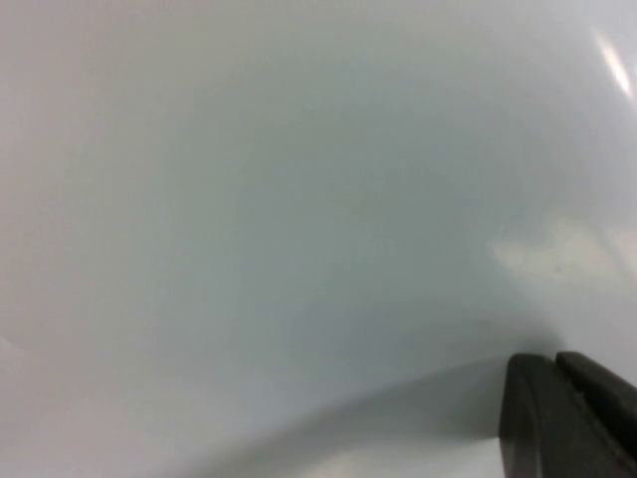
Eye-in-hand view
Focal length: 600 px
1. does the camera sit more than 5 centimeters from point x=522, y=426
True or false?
true
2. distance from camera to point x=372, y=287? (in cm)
The camera is 12.2 centimeters from point x=372, y=287.
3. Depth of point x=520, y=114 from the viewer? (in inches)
Depth: 4.9 inches.
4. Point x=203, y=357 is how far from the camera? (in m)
Close to 0.113 meters.
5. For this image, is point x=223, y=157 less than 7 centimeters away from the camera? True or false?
false
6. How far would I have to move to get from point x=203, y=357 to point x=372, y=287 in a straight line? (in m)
It comes to 0.036 meters.
